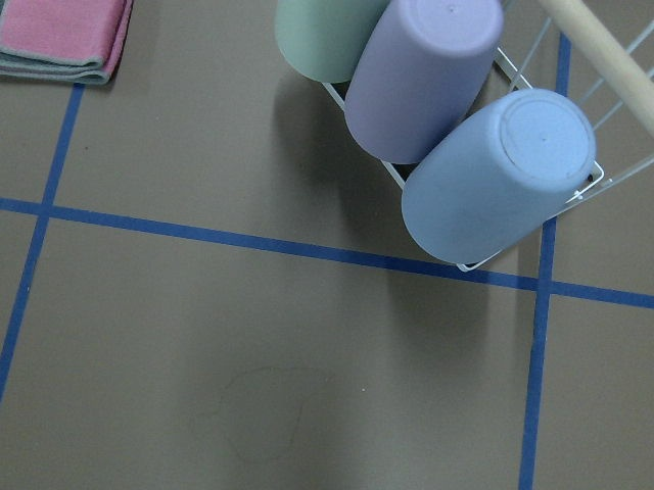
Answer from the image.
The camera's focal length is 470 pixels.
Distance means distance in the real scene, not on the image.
The distance from pixel (430, 230) to pixel (472, 166) is 65 millimeters.
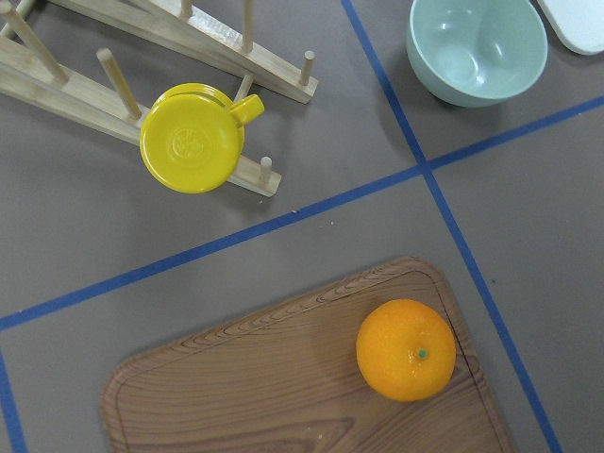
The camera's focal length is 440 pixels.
The distance from pixel (461, 99) to pixel (224, 139) is 235 millimeters.
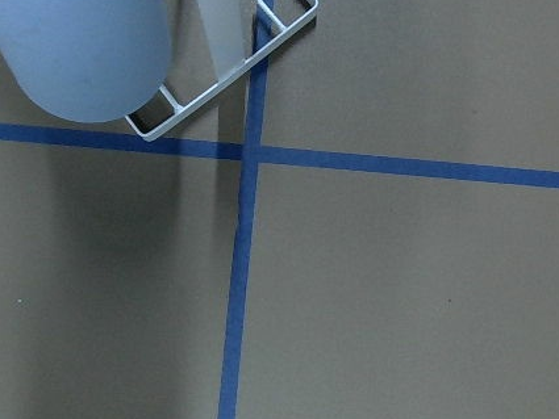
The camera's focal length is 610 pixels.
The distance from pixel (207, 44) to pixel (330, 413) is 231 millimeters.
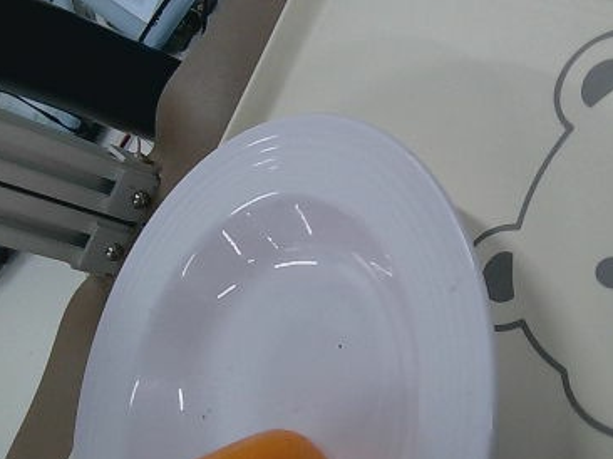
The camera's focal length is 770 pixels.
The distance from pixel (605, 134) to pixel (339, 86) is 131 millimeters.
